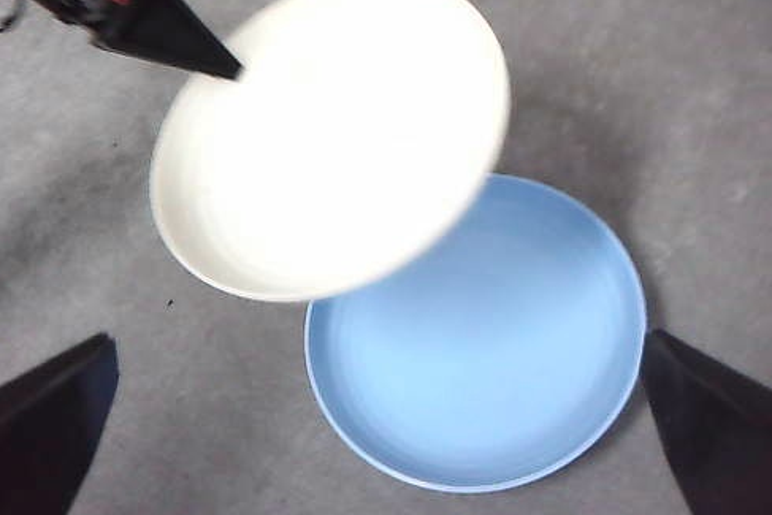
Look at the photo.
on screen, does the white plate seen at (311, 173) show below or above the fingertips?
Above

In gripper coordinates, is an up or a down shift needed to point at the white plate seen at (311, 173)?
Down

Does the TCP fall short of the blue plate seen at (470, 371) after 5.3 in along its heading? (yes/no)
Yes

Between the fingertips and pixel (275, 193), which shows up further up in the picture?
Pixel (275, 193)

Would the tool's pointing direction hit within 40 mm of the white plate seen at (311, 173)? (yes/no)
No

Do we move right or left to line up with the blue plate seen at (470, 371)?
Right

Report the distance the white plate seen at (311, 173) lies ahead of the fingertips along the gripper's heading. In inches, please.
10.2 in

